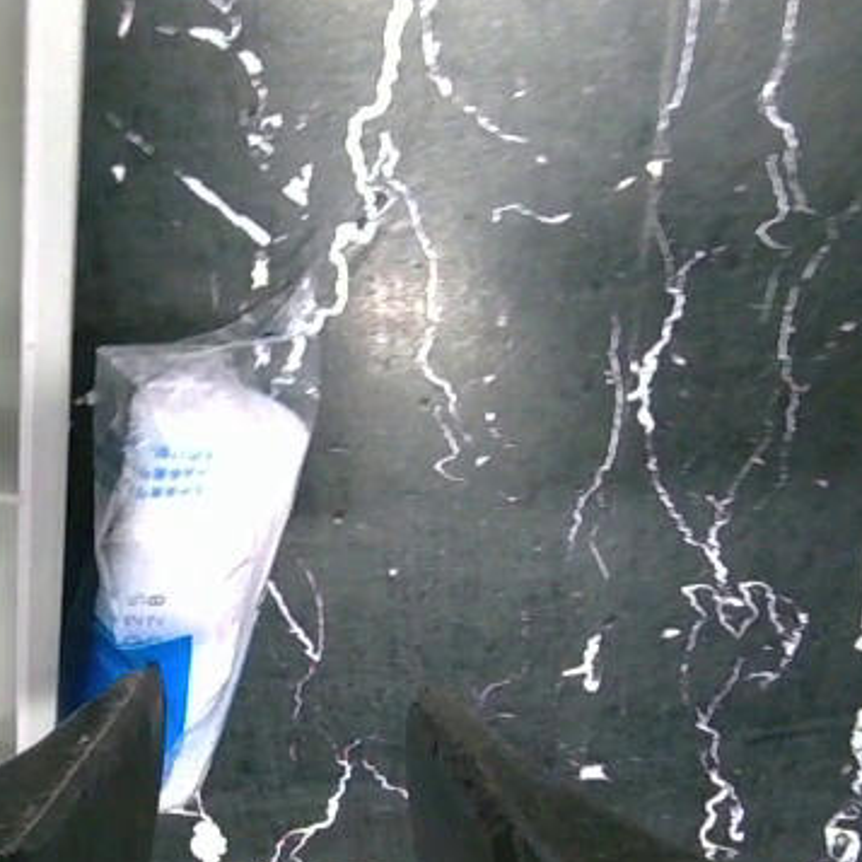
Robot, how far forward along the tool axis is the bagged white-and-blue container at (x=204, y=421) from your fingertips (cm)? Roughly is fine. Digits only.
3
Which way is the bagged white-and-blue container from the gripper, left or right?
left
